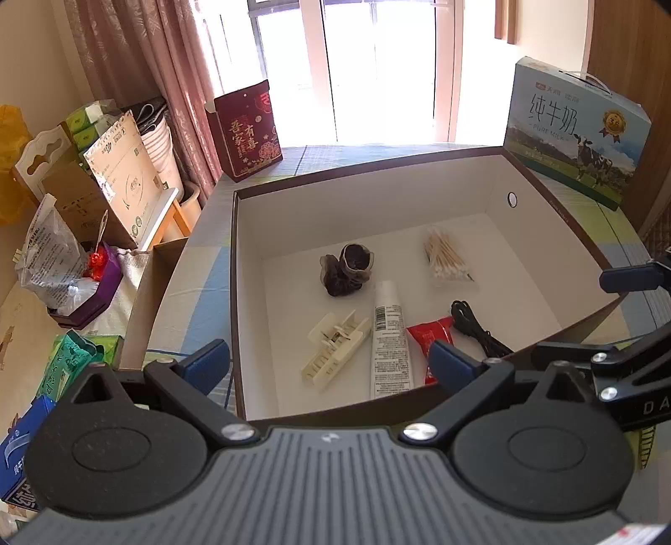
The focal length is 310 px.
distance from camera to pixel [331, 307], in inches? The depth is 14 in.
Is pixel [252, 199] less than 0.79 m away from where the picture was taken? Yep.
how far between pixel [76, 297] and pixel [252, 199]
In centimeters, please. Estimated: 77 cm.
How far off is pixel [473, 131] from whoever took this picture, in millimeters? Somewhere near 1190 mm.
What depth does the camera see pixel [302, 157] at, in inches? Roughly 23 in from the viewpoint.
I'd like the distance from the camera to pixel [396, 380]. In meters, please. Its depth is about 0.29 m.
